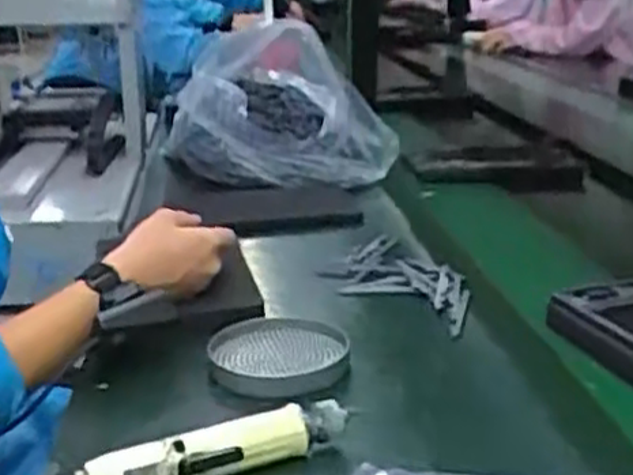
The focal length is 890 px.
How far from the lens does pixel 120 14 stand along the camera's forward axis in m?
1.513

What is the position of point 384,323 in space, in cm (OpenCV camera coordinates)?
(6.4, 8.0, 83.2)

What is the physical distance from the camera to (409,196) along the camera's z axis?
1262mm

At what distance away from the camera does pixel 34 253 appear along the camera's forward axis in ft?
3.722

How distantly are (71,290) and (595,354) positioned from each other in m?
0.440

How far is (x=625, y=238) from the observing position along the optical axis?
3.720ft

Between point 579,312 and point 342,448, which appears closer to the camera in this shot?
point 342,448

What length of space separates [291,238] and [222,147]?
25.9 cm

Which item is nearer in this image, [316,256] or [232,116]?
[316,256]

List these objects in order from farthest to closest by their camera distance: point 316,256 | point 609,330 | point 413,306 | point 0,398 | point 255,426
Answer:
1. point 316,256
2. point 413,306
3. point 609,330
4. point 0,398
5. point 255,426

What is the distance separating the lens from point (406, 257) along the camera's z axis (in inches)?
37.69

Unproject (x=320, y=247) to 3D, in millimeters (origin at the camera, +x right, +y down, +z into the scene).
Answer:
(5, 11, 1034)

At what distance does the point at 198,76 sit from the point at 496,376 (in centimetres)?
65.7

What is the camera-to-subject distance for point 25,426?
78.4cm

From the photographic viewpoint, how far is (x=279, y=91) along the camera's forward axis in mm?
1397

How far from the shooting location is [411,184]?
1.308 meters

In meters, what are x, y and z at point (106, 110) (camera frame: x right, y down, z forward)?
(-0.404, -0.244, 1.701)

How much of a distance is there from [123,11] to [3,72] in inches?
10.60

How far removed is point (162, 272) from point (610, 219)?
619 mm

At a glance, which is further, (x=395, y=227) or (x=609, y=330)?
(x=395, y=227)

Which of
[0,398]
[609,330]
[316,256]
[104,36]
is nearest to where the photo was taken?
[0,398]

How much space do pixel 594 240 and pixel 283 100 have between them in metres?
0.523

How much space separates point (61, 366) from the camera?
830 millimetres
